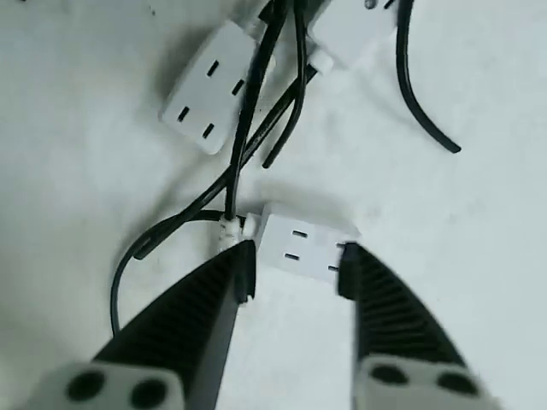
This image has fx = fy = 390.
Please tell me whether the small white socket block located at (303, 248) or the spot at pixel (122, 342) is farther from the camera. small white socket block located at (303, 248)
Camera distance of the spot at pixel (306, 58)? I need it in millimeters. 164
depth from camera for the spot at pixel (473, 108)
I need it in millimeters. 188
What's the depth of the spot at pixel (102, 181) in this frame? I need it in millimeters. 184
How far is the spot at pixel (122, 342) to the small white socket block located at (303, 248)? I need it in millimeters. 108
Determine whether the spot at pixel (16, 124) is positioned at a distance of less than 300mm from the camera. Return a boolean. True
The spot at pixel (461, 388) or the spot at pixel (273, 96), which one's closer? spot at pixel (461, 388)
